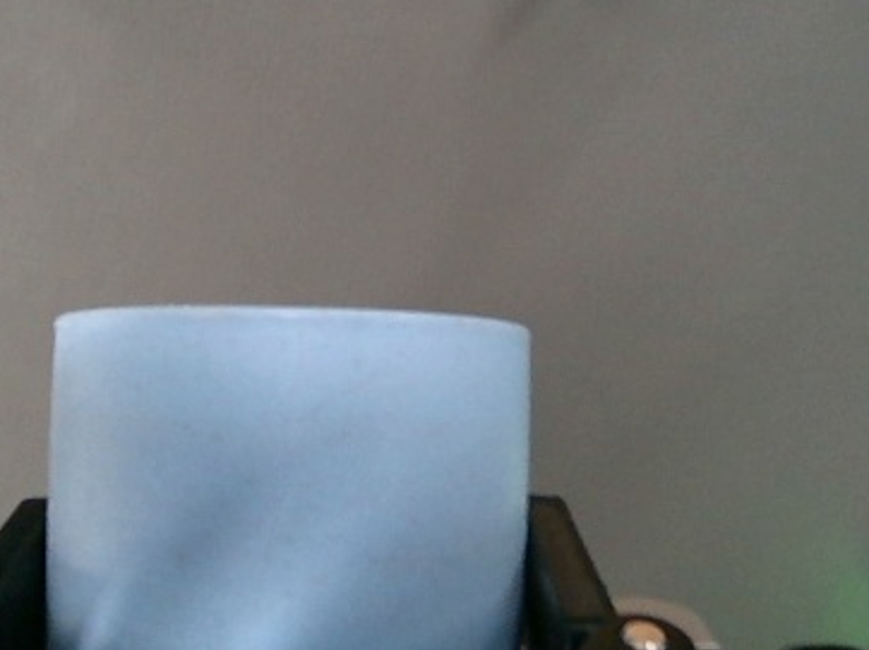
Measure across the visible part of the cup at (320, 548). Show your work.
Physical size: about 6.8 cm
Edge pixels: (48, 546), (521, 551)
Size in pixels = sqrt((521 - 48)^2 + (551 - 546)^2) = 473 px
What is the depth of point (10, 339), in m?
0.567
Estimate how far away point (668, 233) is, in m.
0.526
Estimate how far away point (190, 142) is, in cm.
52.7
